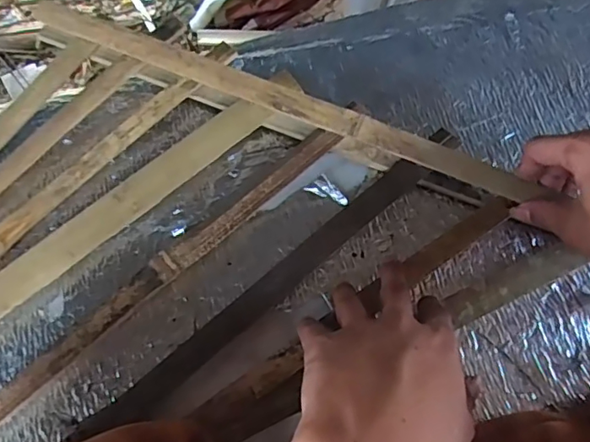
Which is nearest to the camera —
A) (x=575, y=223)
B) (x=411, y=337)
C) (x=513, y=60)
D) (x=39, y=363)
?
(x=411, y=337)

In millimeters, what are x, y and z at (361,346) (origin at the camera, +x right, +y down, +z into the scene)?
(32, 61, 263)

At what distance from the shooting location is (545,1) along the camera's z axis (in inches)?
19.28

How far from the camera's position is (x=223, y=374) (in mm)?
372

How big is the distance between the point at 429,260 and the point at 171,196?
201 millimetres

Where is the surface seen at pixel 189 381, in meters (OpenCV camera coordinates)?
(-0.069, 0.106, 0.364)

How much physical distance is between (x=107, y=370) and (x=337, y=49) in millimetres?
317

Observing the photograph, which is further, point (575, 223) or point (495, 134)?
point (495, 134)

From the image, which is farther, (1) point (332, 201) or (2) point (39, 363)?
(1) point (332, 201)

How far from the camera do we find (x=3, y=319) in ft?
1.31

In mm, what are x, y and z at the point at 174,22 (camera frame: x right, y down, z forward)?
(-101, -167, 471)

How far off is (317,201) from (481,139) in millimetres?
145

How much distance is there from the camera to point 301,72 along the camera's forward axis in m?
0.47

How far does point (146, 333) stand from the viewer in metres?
0.39

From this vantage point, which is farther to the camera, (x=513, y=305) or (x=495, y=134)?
(x=495, y=134)

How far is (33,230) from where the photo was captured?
1.387 feet

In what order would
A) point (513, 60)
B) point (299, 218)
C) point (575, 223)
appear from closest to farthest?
point (575, 223) → point (299, 218) → point (513, 60)

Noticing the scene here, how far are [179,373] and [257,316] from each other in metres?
0.06

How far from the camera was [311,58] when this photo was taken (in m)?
0.48

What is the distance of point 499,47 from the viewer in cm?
47.0

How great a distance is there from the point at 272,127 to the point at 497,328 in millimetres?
233

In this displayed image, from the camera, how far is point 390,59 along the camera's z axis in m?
0.47

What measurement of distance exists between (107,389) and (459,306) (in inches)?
9.70
